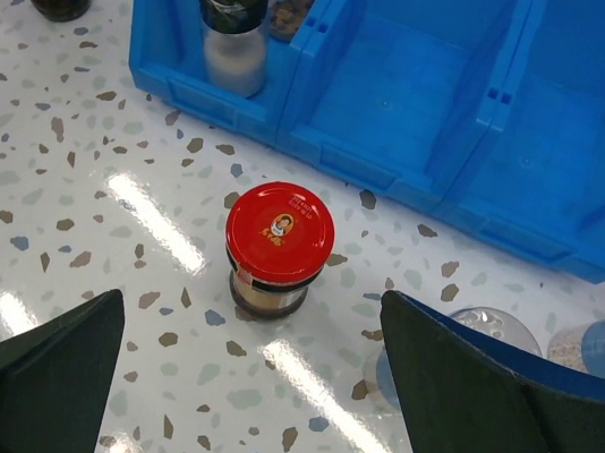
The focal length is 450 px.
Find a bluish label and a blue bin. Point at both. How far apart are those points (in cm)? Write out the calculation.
Bluish label: pixel (590, 355), depth: about 33.2 cm
Blue bin: pixel (397, 94), depth: about 46.8 cm
Offset across the image: about 26.4 cm
Depth offset = 46.8 - 33.2 = 13.6 cm
Total distance = sqrt(offset across the image^2 + depth offset^2) = sqrt(26.4^2 + 13.6^2) = 29.7 cm
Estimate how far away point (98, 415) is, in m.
0.127
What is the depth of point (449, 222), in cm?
39.7
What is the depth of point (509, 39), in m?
0.356
